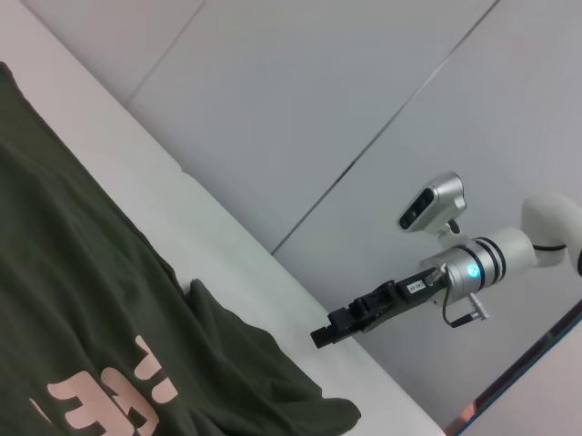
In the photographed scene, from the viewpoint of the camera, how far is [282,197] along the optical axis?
92.5cm

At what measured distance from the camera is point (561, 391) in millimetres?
846

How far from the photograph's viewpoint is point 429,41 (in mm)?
858

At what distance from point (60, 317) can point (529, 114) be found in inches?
28.09

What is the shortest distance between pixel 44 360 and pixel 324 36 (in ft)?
2.346

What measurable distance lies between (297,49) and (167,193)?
1.108 ft

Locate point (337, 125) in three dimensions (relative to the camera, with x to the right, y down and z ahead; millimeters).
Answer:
(85, -156, 898)

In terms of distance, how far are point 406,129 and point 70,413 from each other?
0.681 m

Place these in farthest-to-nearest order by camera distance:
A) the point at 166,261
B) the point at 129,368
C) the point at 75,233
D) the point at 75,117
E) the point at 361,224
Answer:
the point at 361,224 > the point at 75,117 > the point at 166,261 > the point at 75,233 > the point at 129,368

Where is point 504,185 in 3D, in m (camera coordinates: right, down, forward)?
(0.326, -0.053, 0.832)

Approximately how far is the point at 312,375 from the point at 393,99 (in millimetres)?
465

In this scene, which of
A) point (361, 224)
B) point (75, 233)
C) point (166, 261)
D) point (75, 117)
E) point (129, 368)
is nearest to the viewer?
point (129, 368)

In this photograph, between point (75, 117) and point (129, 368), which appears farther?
point (75, 117)

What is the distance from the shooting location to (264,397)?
44.4 cm

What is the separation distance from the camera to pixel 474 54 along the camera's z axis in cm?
84.1

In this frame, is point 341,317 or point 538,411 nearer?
point 341,317

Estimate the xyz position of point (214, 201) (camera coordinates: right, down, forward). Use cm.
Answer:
(-11.8, -3.4, 92.1)

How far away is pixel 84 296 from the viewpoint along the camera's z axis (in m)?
0.410

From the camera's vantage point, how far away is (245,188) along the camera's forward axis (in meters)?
0.943

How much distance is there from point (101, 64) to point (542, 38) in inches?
29.06

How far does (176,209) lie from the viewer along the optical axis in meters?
0.746

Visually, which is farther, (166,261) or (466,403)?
(466,403)

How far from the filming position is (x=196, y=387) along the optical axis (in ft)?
1.396
